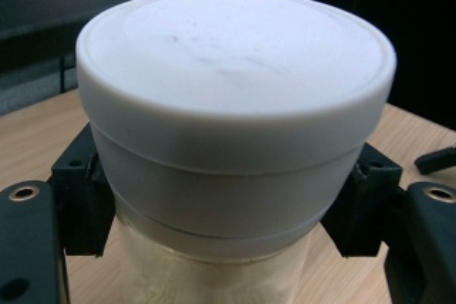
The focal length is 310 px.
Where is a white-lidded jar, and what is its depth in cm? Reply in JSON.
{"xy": [236, 78], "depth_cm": 5.7}
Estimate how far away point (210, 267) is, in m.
0.074
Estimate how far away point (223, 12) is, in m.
0.082
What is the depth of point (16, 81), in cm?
153.0
